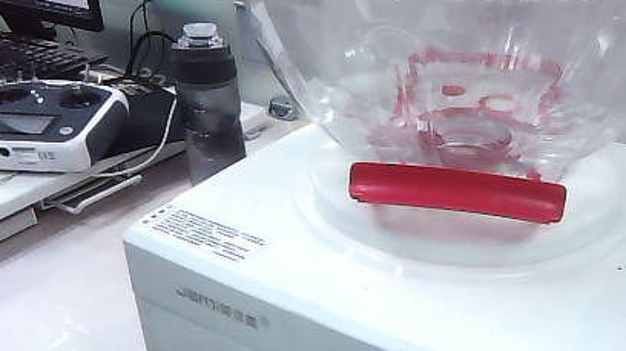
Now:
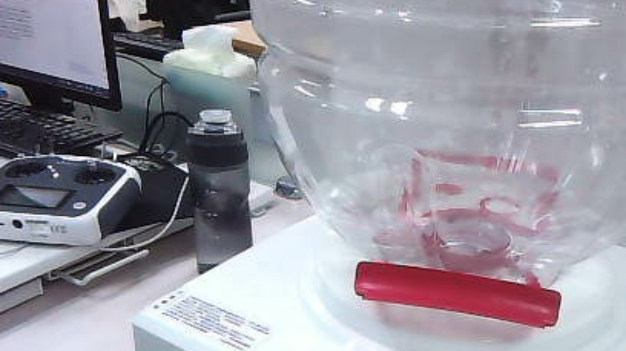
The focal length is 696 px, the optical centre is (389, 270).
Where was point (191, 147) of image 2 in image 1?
[176, 65]
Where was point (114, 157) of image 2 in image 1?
[99, 80]
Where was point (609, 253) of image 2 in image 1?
[616, 151]
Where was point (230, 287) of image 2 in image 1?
[222, 199]
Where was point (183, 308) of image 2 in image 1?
[173, 222]
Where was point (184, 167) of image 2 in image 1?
[172, 90]
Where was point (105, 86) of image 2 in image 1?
[84, 6]
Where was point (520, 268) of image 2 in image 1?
[523, 164]
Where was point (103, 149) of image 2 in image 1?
[87, 73]
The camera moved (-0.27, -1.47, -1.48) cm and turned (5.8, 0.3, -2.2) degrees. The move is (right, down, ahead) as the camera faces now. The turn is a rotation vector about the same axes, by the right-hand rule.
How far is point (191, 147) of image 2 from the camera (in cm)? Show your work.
In image 1: (176, 65)
Lens distortion: small
Without the rotation = (176, 65) rotated by (-5.8, -0.3, 2.2) degrees = (184, 132)
Disparity in y = 132 - 147 = -15 px
Pixels from centre = 132 - 270 = -138 px
Depth = (focal length * move down - pixels from centre * move ahead) / disparity = (696 * (-1.47) - (-138) * (-1.48)) / (-15) = (-1023.12 - 204.24) / (-15) = -1227.36 / (-15) = 81.8 cm
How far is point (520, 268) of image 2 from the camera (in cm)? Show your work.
In image 1: (523, 164)
Lens distortion: small
Without the rotation = (523, 164) rotated by (-5.8, -0.3, 2.2) degrees = (521, 240)
Disparity in y = 240 - 268 = -28 px
Pixels from centre = 240 - 270 = -30 px
Depth = (focal length * move down - pixels from centre * move ahead) / disparity = (696 * (-1.47) - (-30) * (-1.48)) / (-28) = (-1023.12 - 44.4) / (-28) = -1067.52 / (-28) = 38.1 cm
